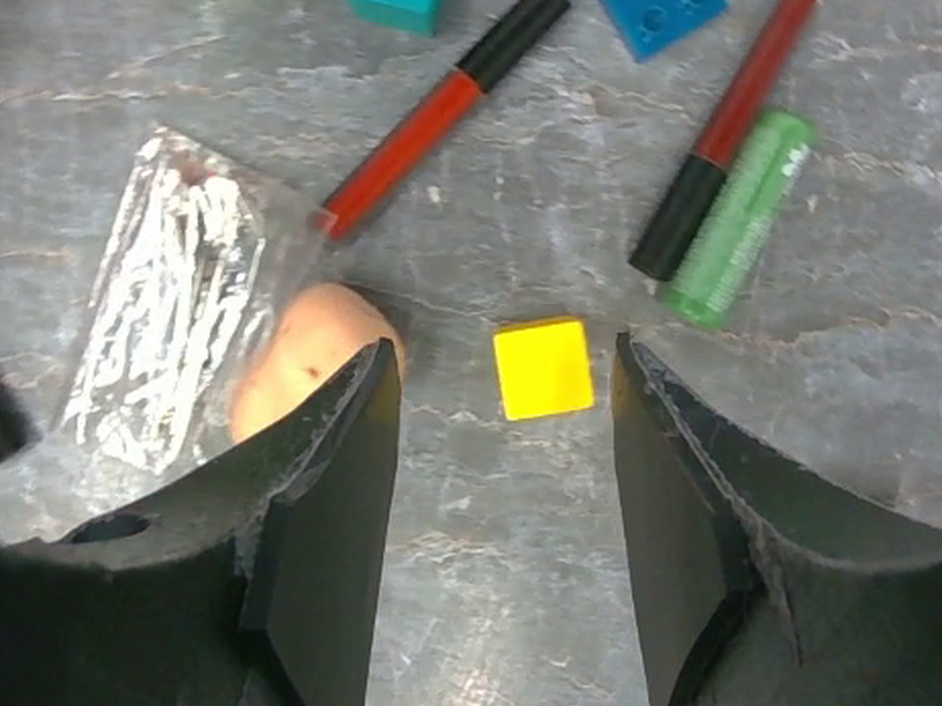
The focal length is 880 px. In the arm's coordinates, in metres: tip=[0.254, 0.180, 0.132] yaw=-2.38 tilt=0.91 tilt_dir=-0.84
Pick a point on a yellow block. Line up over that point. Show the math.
Yellow block: at (543, 368)
Going straight down, the gripper lands at: (490, 325)
Error right in the image ≈ 0.014 m
Error up in the image ≈ -0.011 m
Image right, in the arm's axes = (cos(yaw), sin(yaw)) = (cos(-2.38), sin(-2.38)) = (-0.724, -0.690)
Image up, in the arm's axes = (-sin(yaw), cos(yaw)) = (0.690, -0.724)
Move = error right × image right + error up × image up = 0.014 × (-0.724, -0.690) + (-0.011) × (0.690, -0.724) = (-0.018, -0.002) m
New position = tip + move = (0.254, 0.180) + (-0.018, -0.002) = (0.236, 0.178) m
Distance to move = √((-0.018)² + (-0.002)²) = 0.018 m
Already lined up (within 0.02 m)? 0.018 < 0.02, so yes
